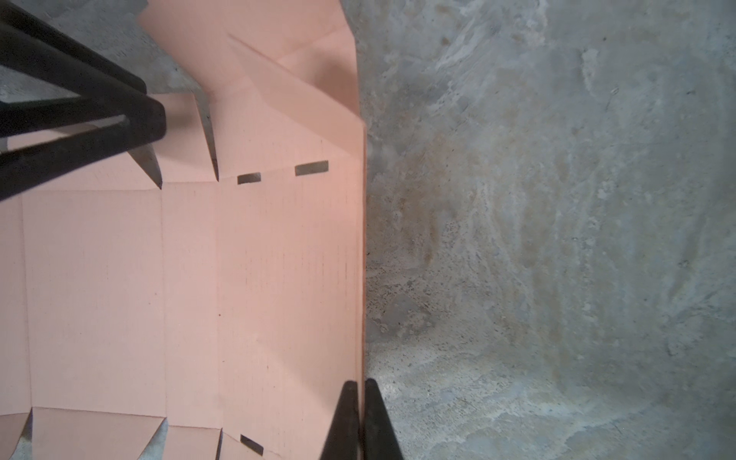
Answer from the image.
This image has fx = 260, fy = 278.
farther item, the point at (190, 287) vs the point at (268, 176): point at (190, 287)
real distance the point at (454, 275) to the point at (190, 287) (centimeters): 15.6
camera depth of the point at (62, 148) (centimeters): 9.9
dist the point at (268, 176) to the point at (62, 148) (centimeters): 7.5
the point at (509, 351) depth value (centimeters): 15.0
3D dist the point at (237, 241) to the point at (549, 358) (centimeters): 18.7
